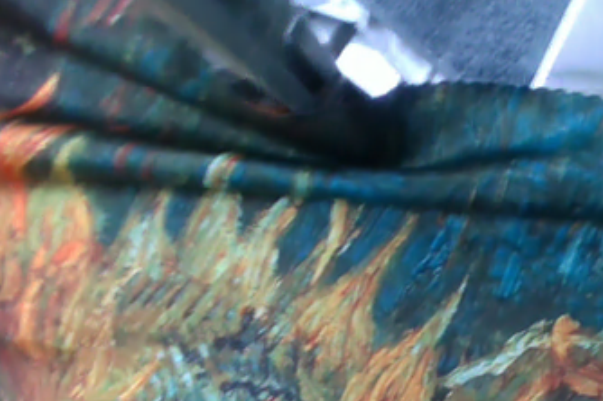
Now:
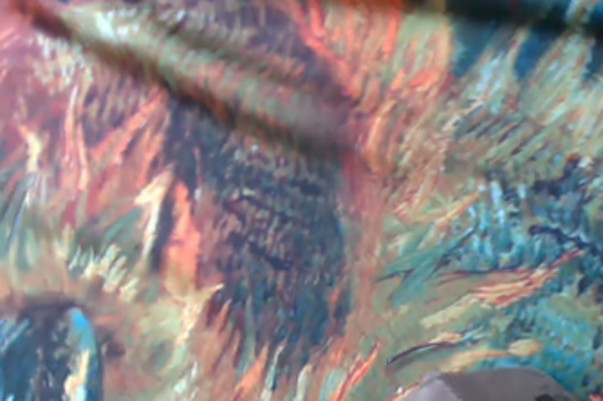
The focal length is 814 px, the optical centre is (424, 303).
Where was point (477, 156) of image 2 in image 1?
[148, 324]
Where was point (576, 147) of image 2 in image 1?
[248, 299]
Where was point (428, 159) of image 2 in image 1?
[94, 337]
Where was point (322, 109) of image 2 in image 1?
out of view
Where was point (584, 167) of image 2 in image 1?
[259, 317]
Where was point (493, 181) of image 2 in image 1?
[172, 346]
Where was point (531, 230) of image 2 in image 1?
[223, 387]
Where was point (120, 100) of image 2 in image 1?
out of view
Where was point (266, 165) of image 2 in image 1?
out of view
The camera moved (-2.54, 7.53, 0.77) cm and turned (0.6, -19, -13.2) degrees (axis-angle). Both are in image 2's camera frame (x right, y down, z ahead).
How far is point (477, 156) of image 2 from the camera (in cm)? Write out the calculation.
In image 1: (148, 324)
Lens distortion: small
Corrected for the turn = (148, 324) rotated by (-0.6, 19, 13.2) degrees = (427, 301)
Shift in y = 301 - 156 = 145 px
Pixels from centre = 301 - 303 = -2 px
Depth = (focal length · move down - pixels from centre · move ahead) / shift = (814 · 7.53 - (-2) · 0.77) / 145 = (6129.42 - (-1.54)) / 145 = 6130.96 / 145 = 42.3 cm
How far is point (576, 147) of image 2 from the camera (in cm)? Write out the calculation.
In image 1: (248, 299)
Lens distortion: small
Corrected for the turn = (248, 299) rotated by (-0.6, 19, 13.2) degrees = (523, 299)
Shift in y = 299 - 147 = 152 px
Pixels from centre = 299 - 303 = -4 px
Depth = (focal length · move down - pixels from centre · move ahead) / shift = (814 · 7.53 - (-4) · 0.77) / 152 = (6129.42 - (-3.08)) / 152 = 6132.5 / 152 = 40.3 cm
